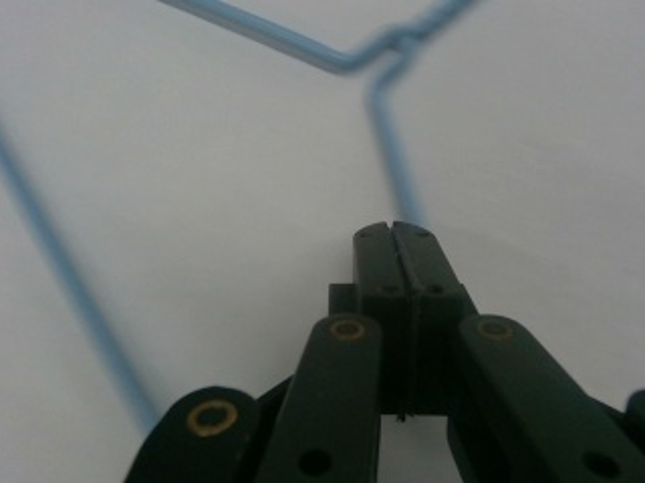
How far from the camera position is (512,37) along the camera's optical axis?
0.119 m

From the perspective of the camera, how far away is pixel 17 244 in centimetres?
13.7

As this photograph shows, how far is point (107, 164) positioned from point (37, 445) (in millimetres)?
81

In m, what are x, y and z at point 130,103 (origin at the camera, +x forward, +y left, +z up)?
(0.139, 0.060, 0.043)

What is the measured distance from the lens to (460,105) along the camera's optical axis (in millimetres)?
118

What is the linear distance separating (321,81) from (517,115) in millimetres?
56

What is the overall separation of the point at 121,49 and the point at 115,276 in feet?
0.244

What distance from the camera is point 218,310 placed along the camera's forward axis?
11.9 centimetres

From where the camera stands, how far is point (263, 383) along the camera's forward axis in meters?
0.112

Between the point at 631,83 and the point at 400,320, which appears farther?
the point at 631,83

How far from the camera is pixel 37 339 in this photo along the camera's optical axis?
128mm

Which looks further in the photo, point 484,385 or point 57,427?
point 57,427

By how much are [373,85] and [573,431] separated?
103mm

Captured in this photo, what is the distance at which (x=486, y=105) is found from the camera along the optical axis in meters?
0.116

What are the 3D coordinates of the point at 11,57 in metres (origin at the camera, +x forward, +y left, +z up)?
(0.153, 0.104, 0.062)

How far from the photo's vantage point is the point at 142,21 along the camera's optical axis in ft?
0.478

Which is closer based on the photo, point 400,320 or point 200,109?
point 400,320
